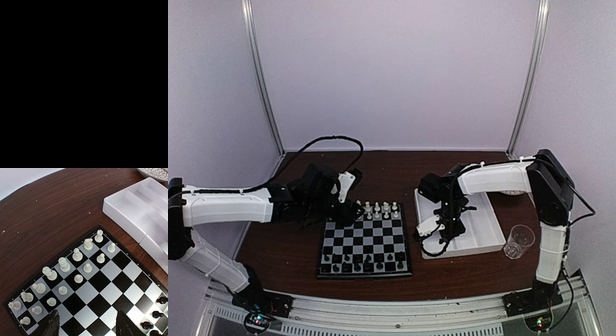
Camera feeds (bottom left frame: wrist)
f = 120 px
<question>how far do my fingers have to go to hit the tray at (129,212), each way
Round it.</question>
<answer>12cm to the right, 7cm up, 27cm forward</answer>
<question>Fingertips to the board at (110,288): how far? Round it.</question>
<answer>Roughly 13cm</answer>
